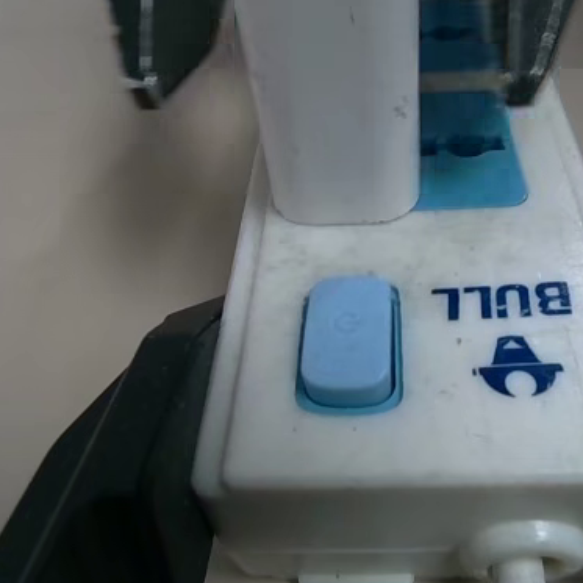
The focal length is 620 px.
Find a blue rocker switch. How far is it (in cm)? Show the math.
Location: (350, 347)
Endpoints: (300, 345), (399, 345)
Span in pixels = 399 - 300 = 99 px
Real span ~ 1.2 cm
Distance = focal length * real span / span in pixels = 620 * 1.2 / 99 = 7.5 cm
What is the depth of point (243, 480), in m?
0.067
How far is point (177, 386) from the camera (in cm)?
7.2
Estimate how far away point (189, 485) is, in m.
0.069
